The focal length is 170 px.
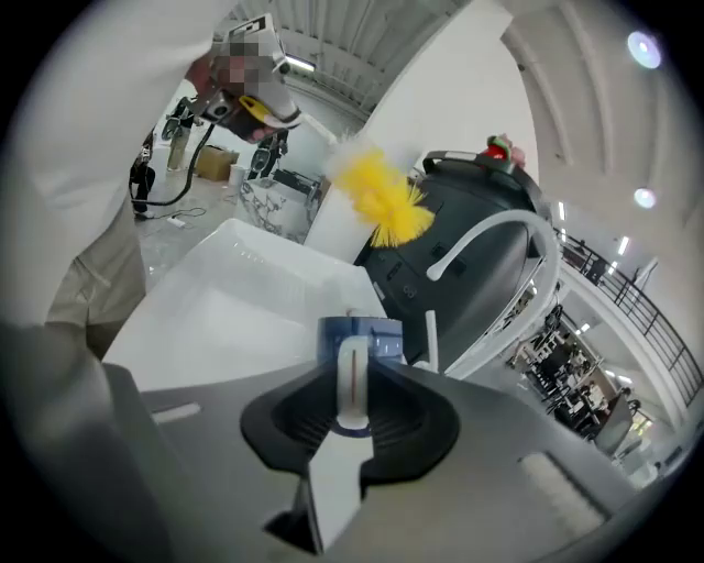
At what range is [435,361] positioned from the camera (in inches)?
7.57

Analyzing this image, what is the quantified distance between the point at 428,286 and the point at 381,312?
0.602 ft

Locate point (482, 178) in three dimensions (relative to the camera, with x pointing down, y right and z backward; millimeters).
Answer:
(-303, 389, -389)

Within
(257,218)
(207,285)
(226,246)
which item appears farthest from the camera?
(257,218)

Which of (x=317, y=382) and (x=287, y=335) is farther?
(x=287, y=335)

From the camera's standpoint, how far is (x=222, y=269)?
0.307 m

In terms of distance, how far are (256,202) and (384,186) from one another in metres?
0.982

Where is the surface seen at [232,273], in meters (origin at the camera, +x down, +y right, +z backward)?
(-0.011, -0.276, -0.326)

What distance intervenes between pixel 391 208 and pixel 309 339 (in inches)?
13.98

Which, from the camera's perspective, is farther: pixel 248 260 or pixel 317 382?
pixel 248 260

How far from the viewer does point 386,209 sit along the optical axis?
12.5 cm

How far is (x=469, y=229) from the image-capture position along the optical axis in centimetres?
41.5

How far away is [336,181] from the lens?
0.128 metres

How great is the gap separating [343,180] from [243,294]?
31.9 centimetres

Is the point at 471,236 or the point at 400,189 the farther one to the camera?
the point at 471,236

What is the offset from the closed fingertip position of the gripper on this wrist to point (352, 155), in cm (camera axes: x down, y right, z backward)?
(-14.7, 0.5, -0.5)

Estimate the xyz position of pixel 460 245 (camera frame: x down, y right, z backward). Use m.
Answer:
(-0.060, 0.198, -0.279)

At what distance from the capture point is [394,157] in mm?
565

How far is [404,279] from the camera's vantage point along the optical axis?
57.4cm

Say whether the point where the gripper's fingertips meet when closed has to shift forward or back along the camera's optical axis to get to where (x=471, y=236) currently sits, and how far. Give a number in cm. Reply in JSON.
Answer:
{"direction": "forward", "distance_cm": 15.5}

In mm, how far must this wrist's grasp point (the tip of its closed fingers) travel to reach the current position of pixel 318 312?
341

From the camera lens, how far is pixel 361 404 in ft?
0.289

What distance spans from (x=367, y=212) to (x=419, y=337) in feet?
1.536

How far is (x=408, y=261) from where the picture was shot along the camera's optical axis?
0.577 meters

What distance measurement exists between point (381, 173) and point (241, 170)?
14.318 ft

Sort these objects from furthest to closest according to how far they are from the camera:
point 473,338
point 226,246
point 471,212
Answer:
1. point 473,338
2. point 471,212
3. point 226,246

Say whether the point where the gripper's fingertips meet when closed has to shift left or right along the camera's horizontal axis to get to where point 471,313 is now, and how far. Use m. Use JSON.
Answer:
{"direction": "right", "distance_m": 0.349}
